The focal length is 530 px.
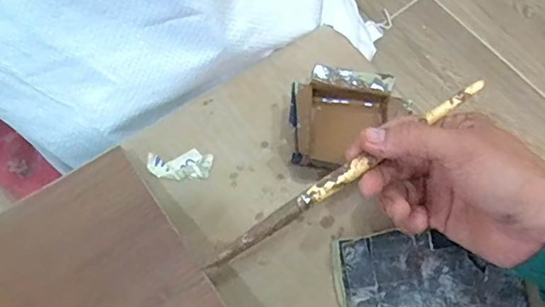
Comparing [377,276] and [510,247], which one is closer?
[510,247]

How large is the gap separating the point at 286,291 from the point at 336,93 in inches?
5.98

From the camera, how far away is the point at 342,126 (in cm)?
41.7

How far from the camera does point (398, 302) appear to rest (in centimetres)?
35.8

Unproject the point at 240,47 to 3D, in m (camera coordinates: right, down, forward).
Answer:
(-0.024, -0.080, 0.399)

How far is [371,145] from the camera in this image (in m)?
0.318

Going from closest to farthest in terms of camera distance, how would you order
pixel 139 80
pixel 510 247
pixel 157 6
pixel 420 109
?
pixel 510 247 < pixel 157 6 < pixel 139 80 < pixel 420 109

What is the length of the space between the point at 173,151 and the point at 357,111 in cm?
14.5

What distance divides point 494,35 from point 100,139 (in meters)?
0.672

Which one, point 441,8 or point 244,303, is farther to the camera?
point 441,8

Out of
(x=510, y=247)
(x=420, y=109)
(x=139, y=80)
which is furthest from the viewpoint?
(x=420, y=109)

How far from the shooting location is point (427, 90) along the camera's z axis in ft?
2.629

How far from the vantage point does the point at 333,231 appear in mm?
383

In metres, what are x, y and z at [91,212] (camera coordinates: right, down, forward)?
(-0.119, 0.039, 0.348)

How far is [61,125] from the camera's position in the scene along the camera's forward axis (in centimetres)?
41.0

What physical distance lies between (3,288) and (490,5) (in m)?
0.825

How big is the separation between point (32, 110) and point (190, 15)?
0.480ft

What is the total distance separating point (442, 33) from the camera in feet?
2.770

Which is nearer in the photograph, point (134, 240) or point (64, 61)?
point (134, 240)

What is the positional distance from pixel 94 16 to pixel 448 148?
237 millimetres

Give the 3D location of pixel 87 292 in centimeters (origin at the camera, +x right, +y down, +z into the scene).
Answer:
(-11.2, 8.4, 31.9)

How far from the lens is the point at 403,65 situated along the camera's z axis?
0.817m

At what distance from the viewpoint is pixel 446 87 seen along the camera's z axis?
80.5cm
